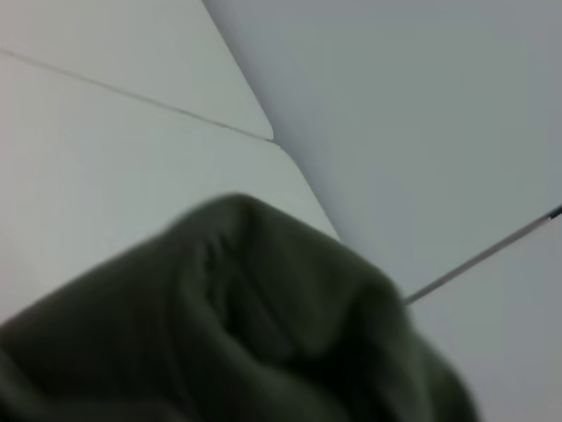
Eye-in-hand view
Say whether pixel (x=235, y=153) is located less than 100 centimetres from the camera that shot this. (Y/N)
Y
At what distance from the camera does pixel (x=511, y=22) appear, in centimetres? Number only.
69.4
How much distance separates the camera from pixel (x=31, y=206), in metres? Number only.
0.381
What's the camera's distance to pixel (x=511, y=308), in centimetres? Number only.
68.9
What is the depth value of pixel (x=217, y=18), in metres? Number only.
0.807
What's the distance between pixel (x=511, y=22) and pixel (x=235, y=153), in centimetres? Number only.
25.3
